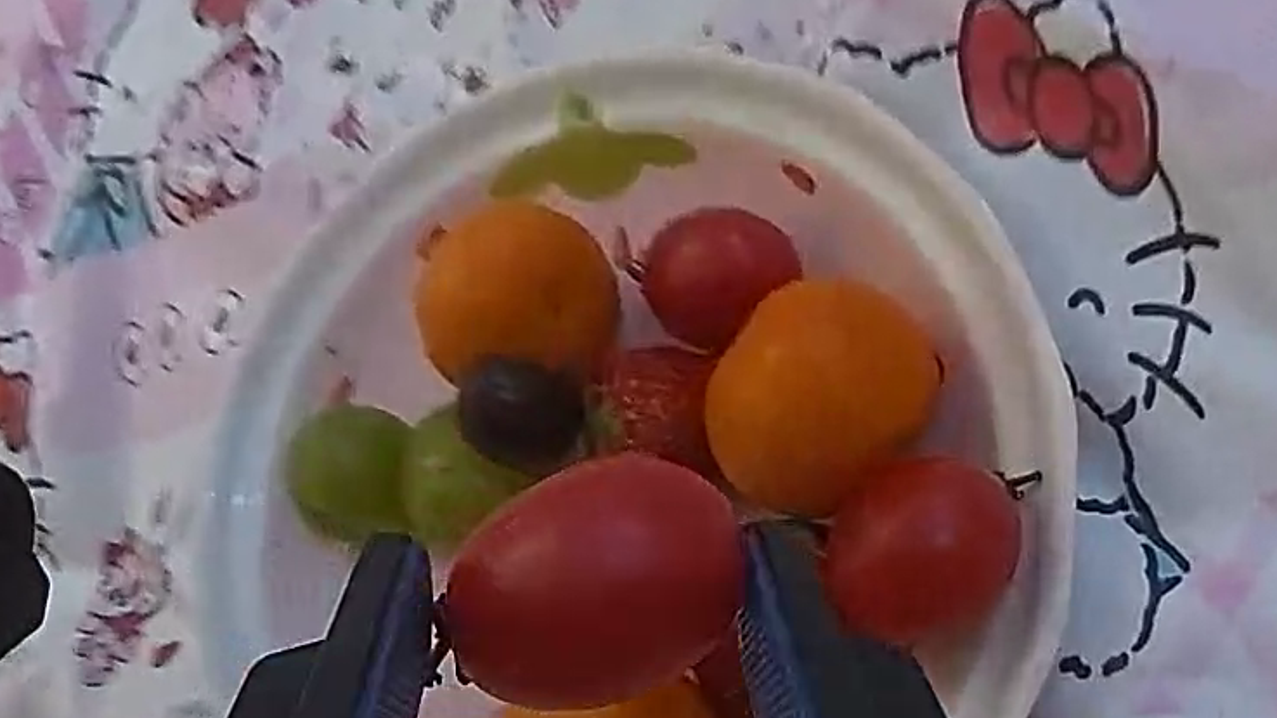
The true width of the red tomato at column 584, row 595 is 4 centimetres.
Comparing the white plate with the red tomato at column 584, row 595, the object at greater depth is the white plate.
